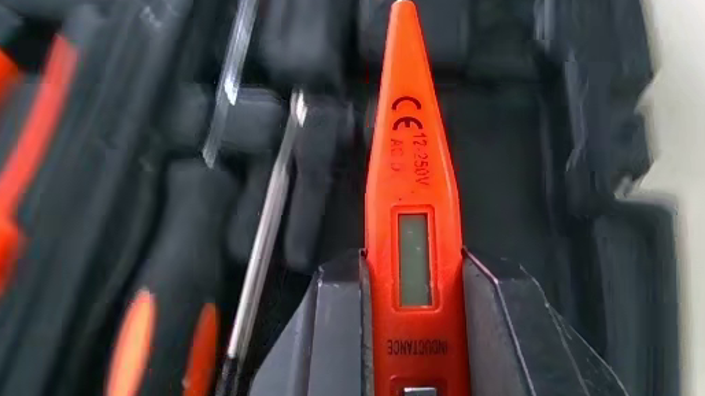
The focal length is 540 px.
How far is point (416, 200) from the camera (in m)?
0.096
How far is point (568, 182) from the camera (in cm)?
14.5
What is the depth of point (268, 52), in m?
0.174
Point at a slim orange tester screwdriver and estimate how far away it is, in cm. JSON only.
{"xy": [413, 251], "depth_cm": 9.2}
